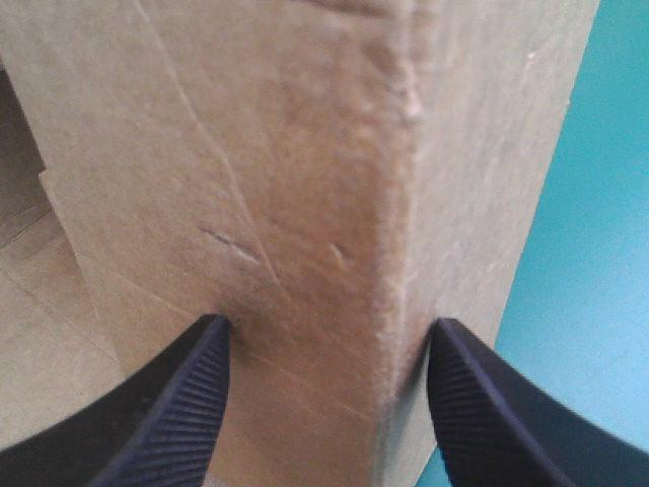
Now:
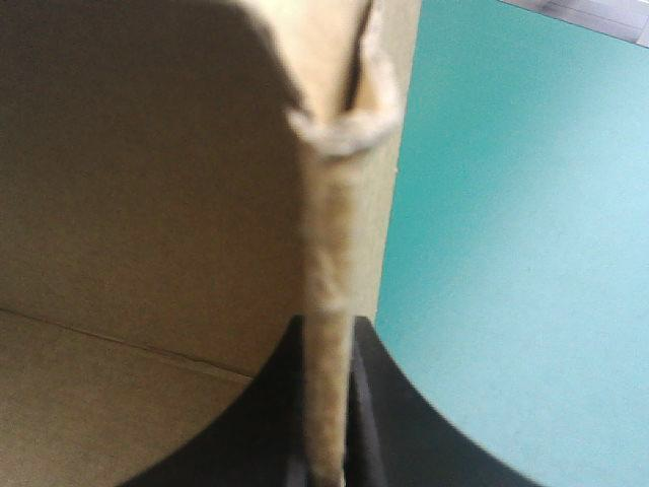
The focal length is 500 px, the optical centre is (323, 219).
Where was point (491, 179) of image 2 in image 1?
out of view
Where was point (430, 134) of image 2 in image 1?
[608, 75]
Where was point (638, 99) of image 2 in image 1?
out of view
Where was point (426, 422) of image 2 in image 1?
on the gripper
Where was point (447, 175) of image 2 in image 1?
[624, 118]
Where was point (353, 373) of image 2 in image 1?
on the gripper
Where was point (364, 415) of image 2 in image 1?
on the gripper
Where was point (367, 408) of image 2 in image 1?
on the gripper
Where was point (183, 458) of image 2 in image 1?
on the gripper
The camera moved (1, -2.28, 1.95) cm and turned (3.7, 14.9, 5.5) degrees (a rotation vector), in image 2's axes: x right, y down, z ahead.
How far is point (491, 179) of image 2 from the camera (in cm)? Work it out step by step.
Same point in image 1: out of view, so can't triangulate
Depth ~ 29.7 cm
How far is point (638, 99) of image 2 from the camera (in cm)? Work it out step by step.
Same point in image 1: out of view, so can't triangulate
Depth ~ 33.6 cm
